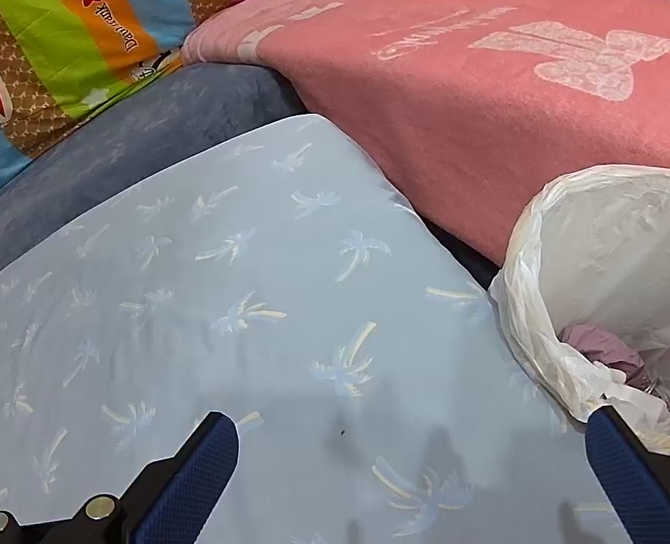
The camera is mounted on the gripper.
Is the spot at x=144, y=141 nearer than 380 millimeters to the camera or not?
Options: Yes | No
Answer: No
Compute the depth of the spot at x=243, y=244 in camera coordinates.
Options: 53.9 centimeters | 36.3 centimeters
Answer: 36.3 centimeters
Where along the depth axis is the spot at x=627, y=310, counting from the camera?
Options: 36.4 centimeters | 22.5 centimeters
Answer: 36.4 centimeters
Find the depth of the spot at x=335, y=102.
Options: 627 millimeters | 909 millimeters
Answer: 627 millimeters
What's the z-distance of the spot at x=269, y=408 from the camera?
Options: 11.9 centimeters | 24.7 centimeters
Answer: 24.7 centimeters
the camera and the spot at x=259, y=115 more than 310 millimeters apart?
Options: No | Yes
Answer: Yes
